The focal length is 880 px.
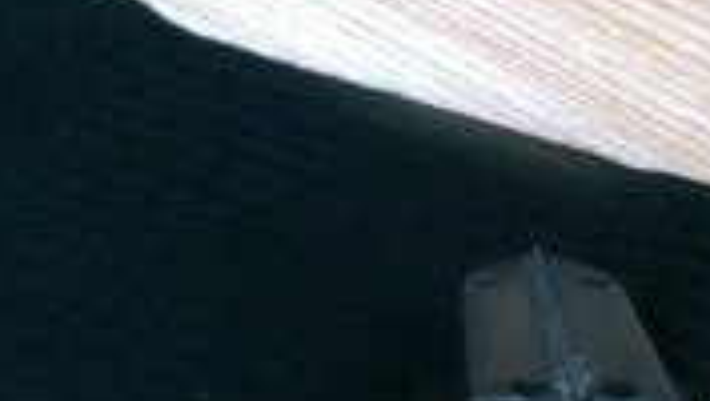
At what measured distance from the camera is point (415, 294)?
0.318 ft

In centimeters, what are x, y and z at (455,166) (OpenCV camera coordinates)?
(1.2, -0.4, 10.7)

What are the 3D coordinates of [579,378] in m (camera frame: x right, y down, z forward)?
(0.020, 0.016, 0.074)

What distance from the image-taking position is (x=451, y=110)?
13.3cm

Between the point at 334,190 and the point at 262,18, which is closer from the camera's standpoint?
the point at 334,190

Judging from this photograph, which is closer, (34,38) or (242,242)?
(242,242)

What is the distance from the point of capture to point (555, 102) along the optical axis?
5.22 inches

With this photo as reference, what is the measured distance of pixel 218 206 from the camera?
11.3cm

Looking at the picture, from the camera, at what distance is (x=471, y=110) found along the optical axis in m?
0.133

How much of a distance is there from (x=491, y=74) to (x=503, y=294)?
0.180ft

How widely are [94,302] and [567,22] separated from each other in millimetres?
83

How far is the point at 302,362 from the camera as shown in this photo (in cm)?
9.4

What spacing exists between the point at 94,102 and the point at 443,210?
6.1cm

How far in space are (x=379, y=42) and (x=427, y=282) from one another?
0.054m

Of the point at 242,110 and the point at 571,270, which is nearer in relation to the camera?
the point at 571,270

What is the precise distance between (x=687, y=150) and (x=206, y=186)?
7.0cm

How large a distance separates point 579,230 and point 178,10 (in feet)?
0.254

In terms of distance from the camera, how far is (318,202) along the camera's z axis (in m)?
0.104

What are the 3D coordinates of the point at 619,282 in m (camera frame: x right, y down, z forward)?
(0.030, 0.009, 0.095)

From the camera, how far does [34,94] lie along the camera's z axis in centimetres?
13.7

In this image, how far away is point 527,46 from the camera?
0.452ft
